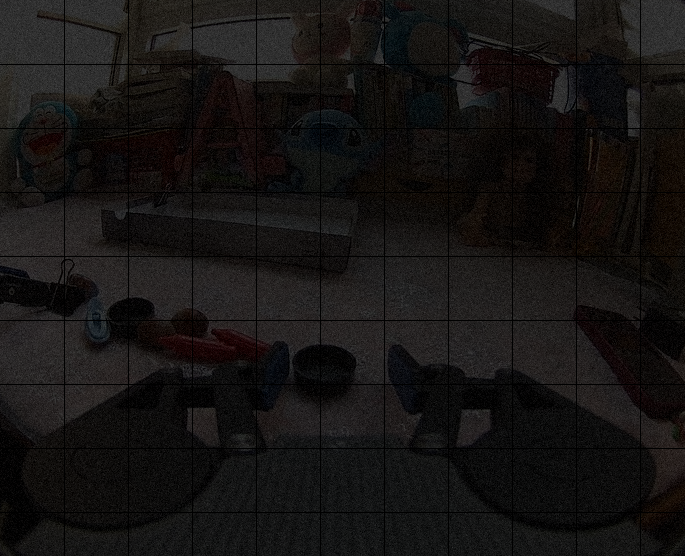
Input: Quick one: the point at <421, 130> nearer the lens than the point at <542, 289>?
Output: no
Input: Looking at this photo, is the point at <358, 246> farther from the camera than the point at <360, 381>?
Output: yes
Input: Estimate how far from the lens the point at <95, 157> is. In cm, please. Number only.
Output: 58.9
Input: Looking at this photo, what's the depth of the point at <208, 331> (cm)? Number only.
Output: 19.3
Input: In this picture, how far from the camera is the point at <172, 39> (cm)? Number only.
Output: 53.3
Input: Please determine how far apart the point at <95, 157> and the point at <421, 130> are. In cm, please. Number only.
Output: 76.6
